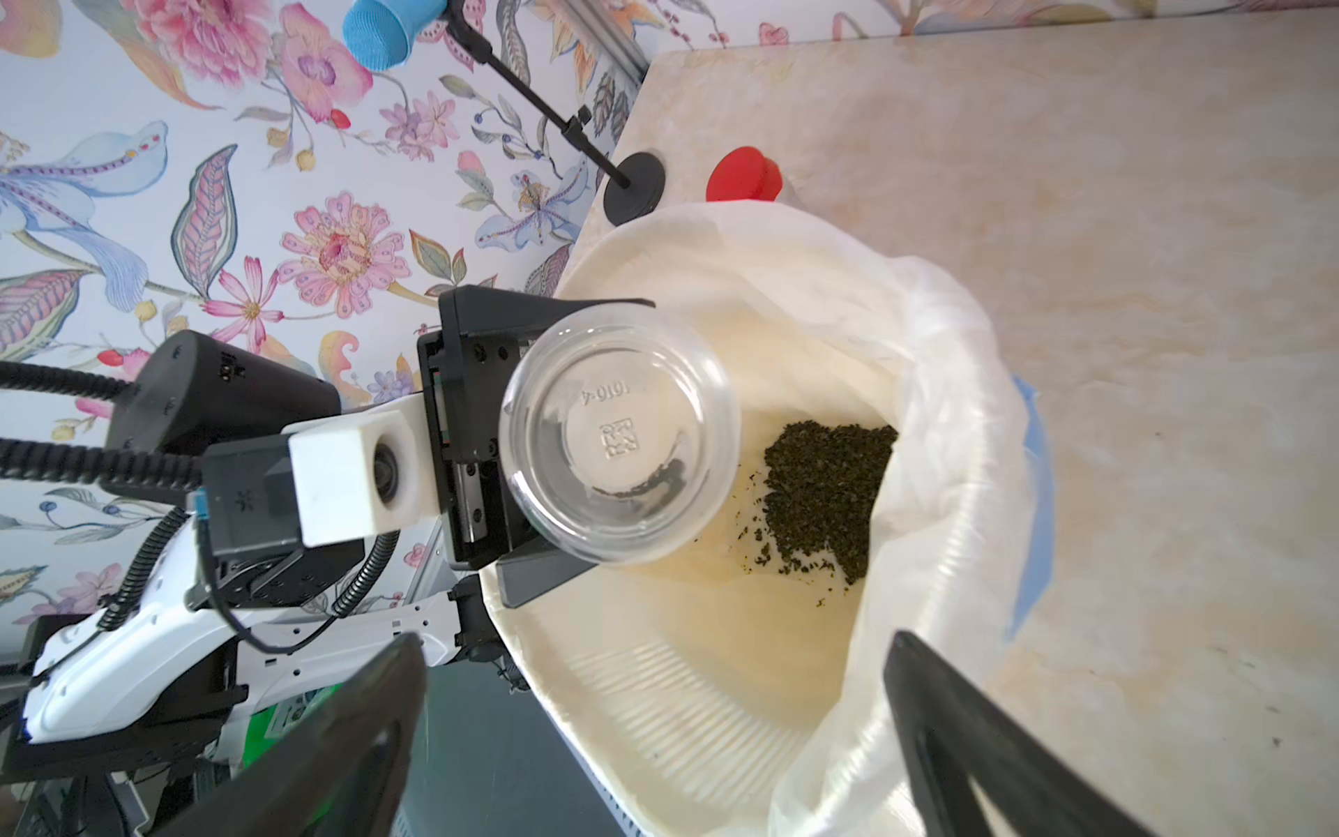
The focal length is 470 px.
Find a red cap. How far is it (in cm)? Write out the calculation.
Location: (746, 178)
Edge pixels: (712, 174), (780, 173)
Size in pixels = √((780 − 712)² + (174 − 173)²) = 68 px
Actual size ≈ 6.7 cm
Depth = focal length × actual size ÷ size in pixels = 470 × 6.7 ÷ 68 = 46.3 cm
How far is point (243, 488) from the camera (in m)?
0.125
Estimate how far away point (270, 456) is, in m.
0.125
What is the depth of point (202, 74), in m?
0.491
